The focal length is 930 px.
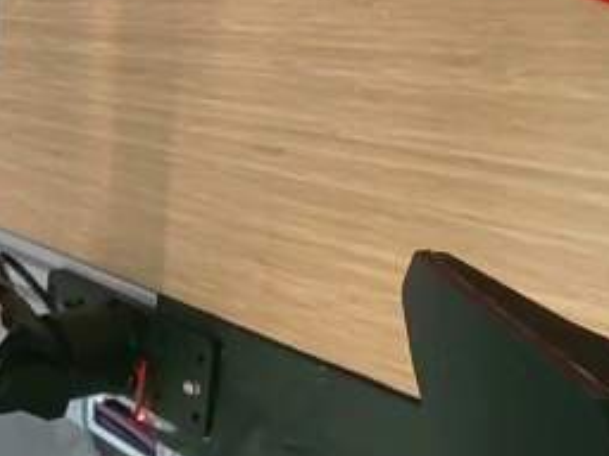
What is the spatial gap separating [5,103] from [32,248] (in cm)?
13.0

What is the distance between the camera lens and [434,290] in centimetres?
14.2

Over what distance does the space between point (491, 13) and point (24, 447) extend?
553mm

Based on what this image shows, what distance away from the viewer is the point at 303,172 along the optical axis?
0.549 metres

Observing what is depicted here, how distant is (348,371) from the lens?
0.538 metres

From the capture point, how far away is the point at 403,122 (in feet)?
1.630

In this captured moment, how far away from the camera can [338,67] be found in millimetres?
523

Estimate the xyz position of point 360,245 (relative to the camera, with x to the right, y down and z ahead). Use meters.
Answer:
(0.029, 0.009, 0.524)

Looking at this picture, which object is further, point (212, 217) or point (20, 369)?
point (212, 217)

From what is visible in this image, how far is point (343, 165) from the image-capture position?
527 mm

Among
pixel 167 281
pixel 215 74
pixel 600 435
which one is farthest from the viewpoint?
pixel 167 281

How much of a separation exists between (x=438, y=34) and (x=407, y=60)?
2.2 centimetres

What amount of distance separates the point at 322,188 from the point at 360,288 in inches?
2.37

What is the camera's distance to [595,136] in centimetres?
43.0

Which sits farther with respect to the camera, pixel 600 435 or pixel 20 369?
pixel 20 369

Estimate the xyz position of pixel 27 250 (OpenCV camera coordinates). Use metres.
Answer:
(-0.232, 0.020, 0.762)

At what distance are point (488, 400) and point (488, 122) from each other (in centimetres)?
35.6

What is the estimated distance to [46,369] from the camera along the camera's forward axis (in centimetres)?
57.3

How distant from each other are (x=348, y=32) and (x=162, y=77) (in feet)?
0.537

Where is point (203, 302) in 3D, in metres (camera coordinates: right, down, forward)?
(-0.067, 0.049, 0.619)

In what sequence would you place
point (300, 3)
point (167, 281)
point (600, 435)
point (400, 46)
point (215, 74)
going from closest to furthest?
point (600, 435), point (400, 46), point (300, 3), point (215, 74), point (167, 281)

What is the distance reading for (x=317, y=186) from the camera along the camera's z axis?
541 mm

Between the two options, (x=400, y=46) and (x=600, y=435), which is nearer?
(x=600, y=435)
